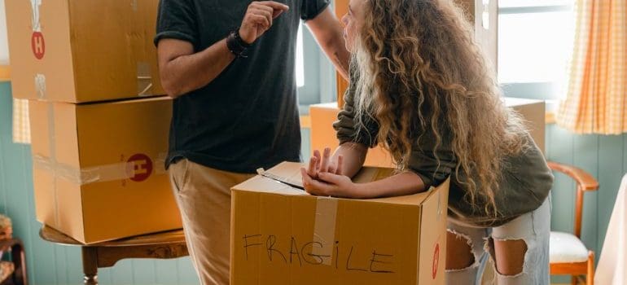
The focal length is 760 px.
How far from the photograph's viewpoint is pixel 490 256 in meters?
1.67

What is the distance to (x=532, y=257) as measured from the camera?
157 centimetres

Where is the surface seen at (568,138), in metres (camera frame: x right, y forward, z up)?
(1.12, 3.34, 0.02)

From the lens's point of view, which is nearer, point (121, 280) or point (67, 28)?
point (67, 28)

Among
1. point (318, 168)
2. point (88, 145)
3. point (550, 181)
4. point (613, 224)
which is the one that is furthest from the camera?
point (613, 224)

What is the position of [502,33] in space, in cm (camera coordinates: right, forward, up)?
(87, 349, 50)

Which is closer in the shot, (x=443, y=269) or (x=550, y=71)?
(x=443, y=269)

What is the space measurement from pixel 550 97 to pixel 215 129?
209 centimetres

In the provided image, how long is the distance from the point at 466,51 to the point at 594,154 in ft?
6.93

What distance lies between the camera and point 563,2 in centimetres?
341

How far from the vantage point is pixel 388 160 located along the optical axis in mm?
2107

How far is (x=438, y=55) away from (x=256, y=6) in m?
0.43

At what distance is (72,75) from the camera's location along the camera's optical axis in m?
1.88

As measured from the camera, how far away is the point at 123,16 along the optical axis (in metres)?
1.97

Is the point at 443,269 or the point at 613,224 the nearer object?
the point at 443,269

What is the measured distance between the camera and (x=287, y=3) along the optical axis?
189cm

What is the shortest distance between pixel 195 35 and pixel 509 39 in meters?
2.09

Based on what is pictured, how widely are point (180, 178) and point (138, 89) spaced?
12.5 inches

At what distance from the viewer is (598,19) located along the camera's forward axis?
3.15m

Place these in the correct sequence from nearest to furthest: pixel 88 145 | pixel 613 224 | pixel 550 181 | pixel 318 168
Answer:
pixel 318 168 < pixel 550 181 < pixel 88 145 < pixel 613 224

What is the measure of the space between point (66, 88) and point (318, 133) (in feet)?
2.52

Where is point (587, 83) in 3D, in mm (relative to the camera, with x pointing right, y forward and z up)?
(1159, 3209, 250)

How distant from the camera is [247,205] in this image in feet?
4.15
